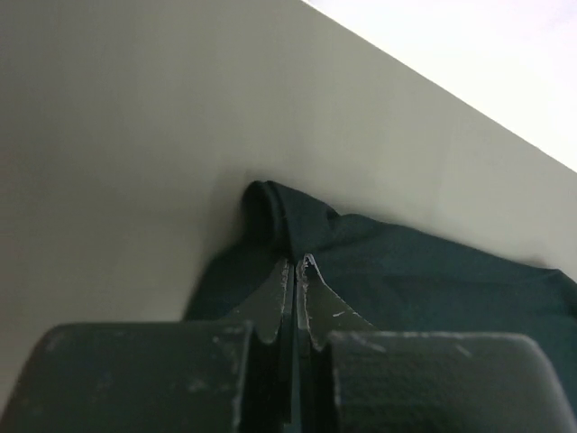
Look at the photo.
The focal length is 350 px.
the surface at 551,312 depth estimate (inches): 13
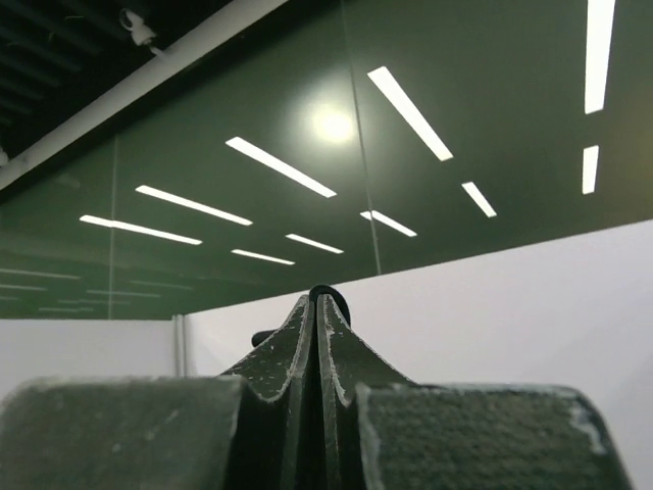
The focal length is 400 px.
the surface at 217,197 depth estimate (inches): 52
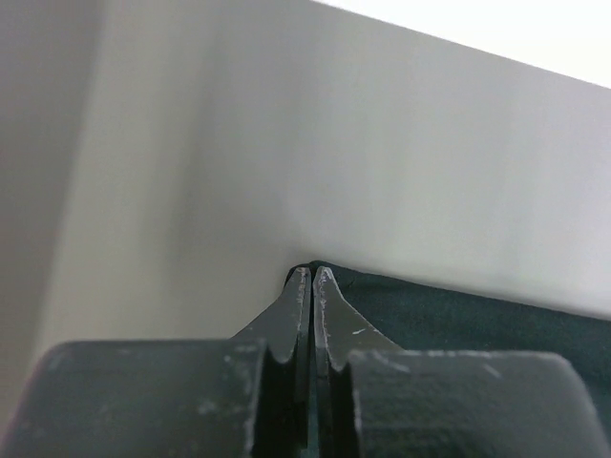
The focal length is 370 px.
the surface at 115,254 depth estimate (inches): 5
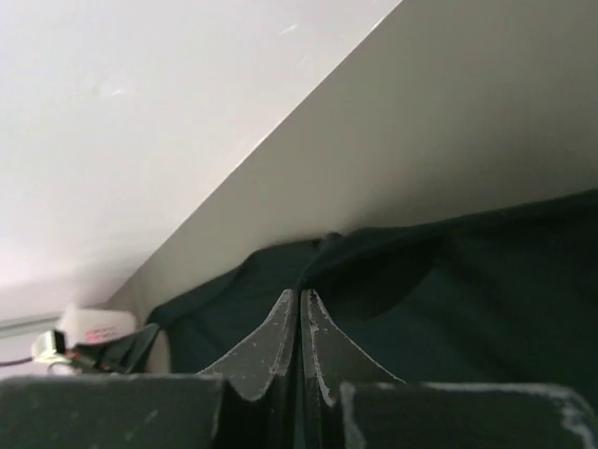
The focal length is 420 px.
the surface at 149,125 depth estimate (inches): 15
